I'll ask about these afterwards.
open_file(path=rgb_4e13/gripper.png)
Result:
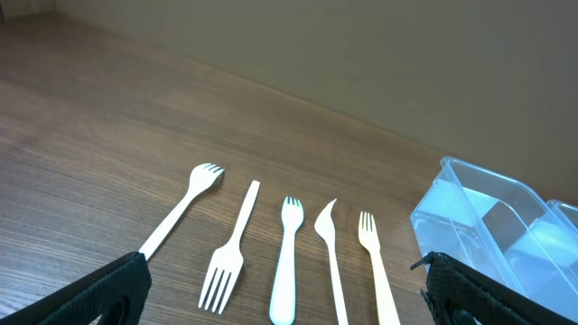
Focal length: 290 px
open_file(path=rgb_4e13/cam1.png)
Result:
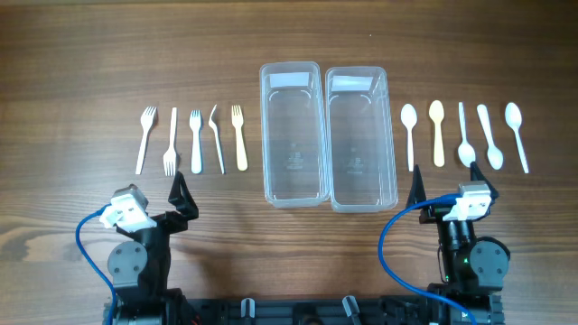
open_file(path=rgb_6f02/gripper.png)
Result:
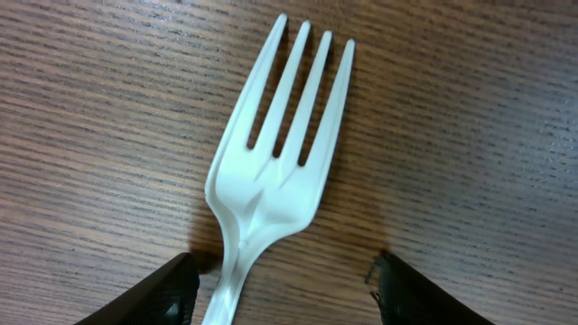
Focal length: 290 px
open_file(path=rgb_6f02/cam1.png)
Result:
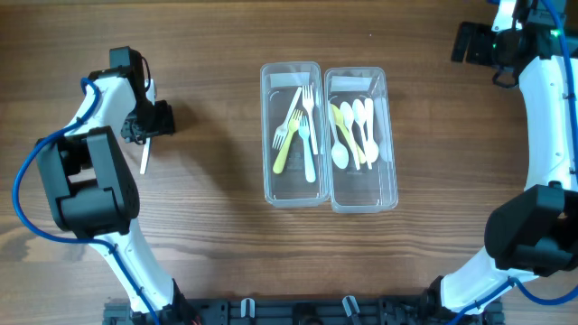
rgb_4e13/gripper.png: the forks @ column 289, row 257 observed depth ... 29.5cm
